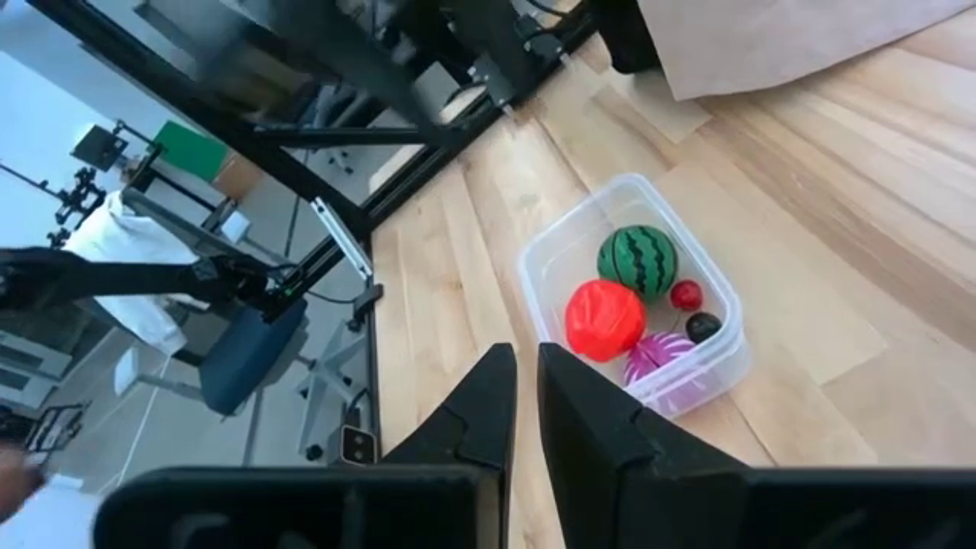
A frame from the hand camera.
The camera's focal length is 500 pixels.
What's the approach-axis offset to the striped green toy watermelon from the fingertips?
[A] 54.8 cm
[B] 25.3 cm
B

How far does the TCP still need to travel forward to reach the level of the pink ball?
[A] 20.3 cm
[B] 44.1 cm
A

State the lateral offset of the striped green toy watermelon with respect to the gripper tips.
[A] left by 10.0 cm
[B] right by 10.0 cm
B

How far sideways must you move the gripper to be aligned with the pink ball?
[A] left by 10.8 cm
[B] right by 10.8 cm
B

